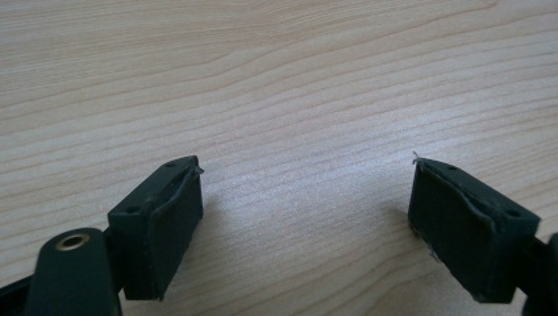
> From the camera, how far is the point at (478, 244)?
The depth is 6.6 cm.
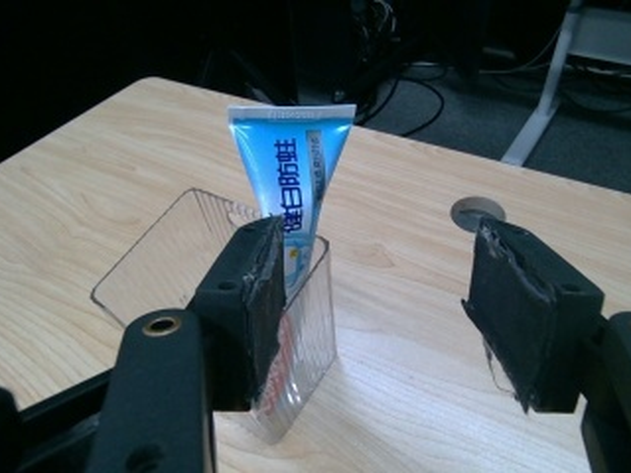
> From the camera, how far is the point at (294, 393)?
The depth is 26.4 cm.
